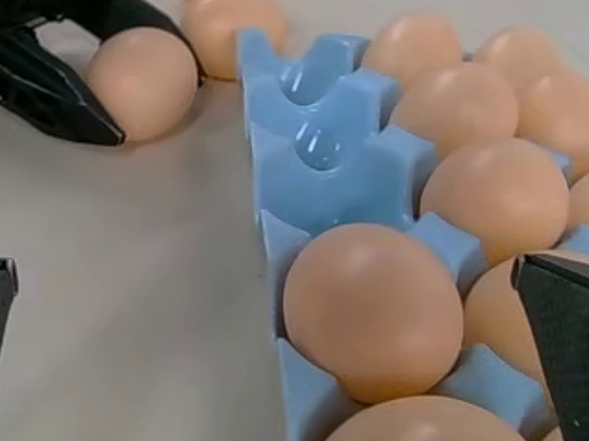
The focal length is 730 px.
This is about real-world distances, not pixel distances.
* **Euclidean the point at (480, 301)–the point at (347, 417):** 5.3 centimeters
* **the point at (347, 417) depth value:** 17.0 centimeters
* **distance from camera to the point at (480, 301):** 20.0 centimeters
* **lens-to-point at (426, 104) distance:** 26.6 centimeters
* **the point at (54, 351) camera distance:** 19.8 centimeters
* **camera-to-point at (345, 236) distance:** 19.2 centimeters
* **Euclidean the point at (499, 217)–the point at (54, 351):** 13.2 centimeters
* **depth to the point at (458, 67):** 27.0 centimeters
